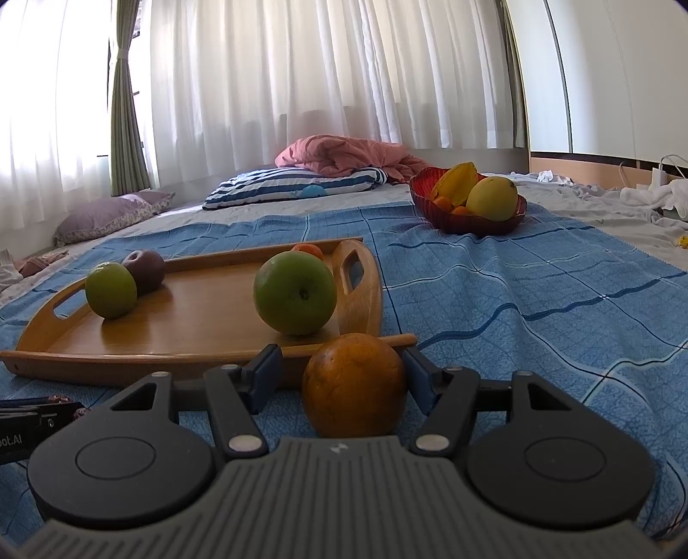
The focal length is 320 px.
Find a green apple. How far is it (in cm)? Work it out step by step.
Location: (295, 290)
Opposite edges: (253, 293), (336, 293)
Span in the image = 336 - 253 = 83 px
Real span ~ 5.7 cm
Distance from the camera = focal length * real span / span in the image = 320 * 5.7 / 83 = 22.0 cm
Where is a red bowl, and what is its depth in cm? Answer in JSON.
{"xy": [424, 181], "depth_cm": 58.8}
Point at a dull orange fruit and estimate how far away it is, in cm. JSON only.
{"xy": [354, 379], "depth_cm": 11.2}
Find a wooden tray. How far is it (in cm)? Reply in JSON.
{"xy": [201, 321], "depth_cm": 26.5}
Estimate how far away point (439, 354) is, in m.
0.19
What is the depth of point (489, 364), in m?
0.17
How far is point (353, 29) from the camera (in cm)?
139.6
